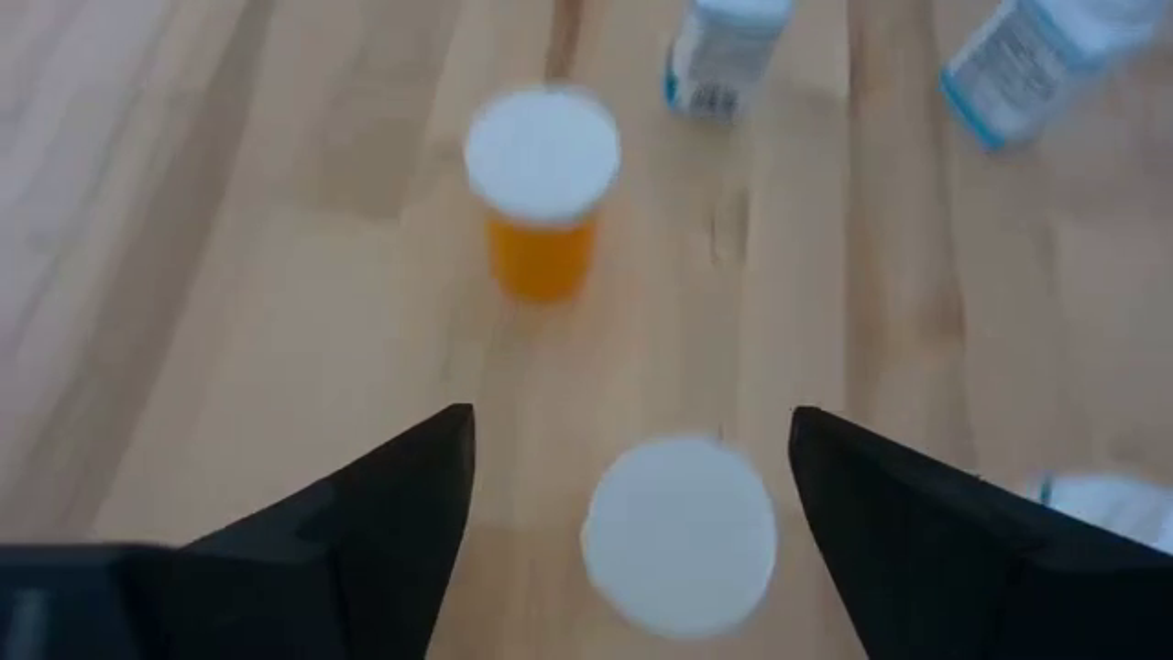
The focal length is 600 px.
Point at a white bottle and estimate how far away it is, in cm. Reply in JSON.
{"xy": [723, 46], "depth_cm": 22.4}
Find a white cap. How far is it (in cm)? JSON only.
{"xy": [543, 134], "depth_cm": 17.1}
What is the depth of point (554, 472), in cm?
20.3
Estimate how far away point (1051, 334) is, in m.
0.24
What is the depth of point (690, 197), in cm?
24.8
